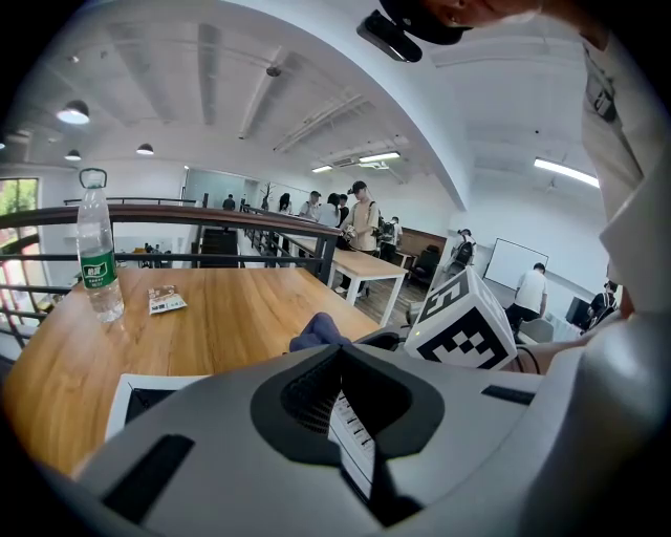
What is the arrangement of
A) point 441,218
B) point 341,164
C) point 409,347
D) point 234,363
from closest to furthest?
point 409,347 < point 234,363 < point 441,218 < point 341,164

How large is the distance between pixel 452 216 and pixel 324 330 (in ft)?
13.791

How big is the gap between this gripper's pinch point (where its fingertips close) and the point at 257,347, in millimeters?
285

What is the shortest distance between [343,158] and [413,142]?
3.559 m

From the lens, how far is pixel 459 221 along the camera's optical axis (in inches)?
119.46

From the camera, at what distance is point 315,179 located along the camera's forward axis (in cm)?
532.8

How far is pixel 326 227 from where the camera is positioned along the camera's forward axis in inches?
39.41

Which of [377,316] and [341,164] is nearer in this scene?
[377,316]

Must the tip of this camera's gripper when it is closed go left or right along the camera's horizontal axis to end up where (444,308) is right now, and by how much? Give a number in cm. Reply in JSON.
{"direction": "right", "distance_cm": 7.2}

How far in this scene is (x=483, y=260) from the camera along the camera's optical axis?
271.8 cm

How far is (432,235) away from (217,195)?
6.646 metres

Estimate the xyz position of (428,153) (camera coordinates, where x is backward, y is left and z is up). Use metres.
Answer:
(-1.446, -1.053, 1.312)

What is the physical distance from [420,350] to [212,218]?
82.3 centimetres

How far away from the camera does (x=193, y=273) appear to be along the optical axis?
0.482 meters

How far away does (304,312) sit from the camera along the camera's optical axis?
475 millimetres

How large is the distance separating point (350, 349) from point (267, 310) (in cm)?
40.1

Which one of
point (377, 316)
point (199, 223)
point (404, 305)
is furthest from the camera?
point (404, 305)

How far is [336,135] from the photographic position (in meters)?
3.435

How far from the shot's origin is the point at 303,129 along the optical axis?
3.197 m

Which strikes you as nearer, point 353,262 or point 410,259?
point 353,262

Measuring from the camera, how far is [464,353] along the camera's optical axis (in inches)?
3.34

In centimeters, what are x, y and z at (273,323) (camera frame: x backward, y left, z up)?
(-38.7, 16.6, -14.7)

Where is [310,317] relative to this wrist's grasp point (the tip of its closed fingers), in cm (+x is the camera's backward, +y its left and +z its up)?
(-34.8, 8.5, -9.5)

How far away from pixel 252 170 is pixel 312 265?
5.374 metres

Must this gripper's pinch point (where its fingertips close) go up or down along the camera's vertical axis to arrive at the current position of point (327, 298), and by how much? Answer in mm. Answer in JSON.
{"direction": "down", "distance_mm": 65}

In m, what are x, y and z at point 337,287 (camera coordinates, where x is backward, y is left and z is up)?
(-2.552, -0.007, -0.330)

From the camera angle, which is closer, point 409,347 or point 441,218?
point 409,347
